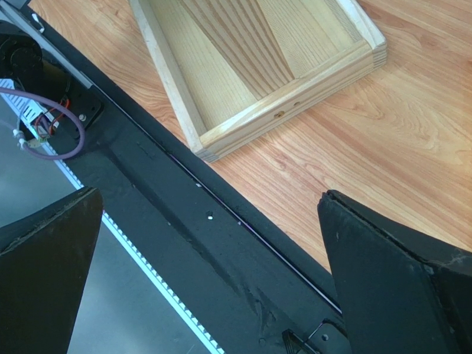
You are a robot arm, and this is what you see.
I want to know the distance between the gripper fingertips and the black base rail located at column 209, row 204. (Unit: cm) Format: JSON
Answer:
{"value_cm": 32.5}
